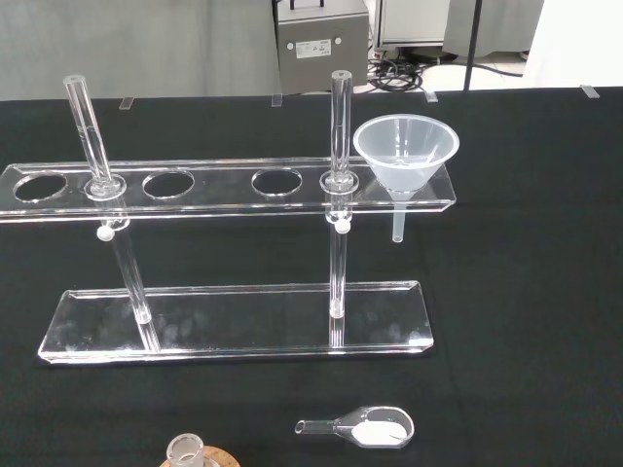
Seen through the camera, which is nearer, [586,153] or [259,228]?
[259,228]

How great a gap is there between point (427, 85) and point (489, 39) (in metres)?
0.274

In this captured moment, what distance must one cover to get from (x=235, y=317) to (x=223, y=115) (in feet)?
1.490

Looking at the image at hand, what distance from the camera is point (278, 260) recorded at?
2.361 ft

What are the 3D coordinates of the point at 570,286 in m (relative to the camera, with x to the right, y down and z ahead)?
(0.293, 0.059, 0.686)

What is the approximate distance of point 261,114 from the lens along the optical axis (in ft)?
3.258

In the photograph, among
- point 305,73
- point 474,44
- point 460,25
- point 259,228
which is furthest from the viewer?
point 460,25

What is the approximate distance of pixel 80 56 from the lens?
1.549 m

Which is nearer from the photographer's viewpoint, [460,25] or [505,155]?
[505,155]

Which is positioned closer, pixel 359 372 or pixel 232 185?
pixel 232 185

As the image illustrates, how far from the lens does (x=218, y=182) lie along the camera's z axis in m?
0.531

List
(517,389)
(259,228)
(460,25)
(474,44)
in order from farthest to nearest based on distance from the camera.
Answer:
(460,25), (474,44), (259,228), (517,389)

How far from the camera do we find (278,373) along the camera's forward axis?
59.4 cm

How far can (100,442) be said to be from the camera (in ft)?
1.769

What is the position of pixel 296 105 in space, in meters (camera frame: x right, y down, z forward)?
(-0.031, -0.221, 1.017)

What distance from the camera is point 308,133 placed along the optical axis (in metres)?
0.947

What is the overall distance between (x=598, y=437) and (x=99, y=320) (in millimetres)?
506

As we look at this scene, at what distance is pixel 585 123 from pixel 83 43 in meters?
1.211

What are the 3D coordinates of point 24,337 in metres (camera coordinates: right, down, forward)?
(-0.304, 0.108, 0.632)

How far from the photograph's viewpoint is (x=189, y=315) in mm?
649

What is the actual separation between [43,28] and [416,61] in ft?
4.930

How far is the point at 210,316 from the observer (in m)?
0.648

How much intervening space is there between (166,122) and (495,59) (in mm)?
1775
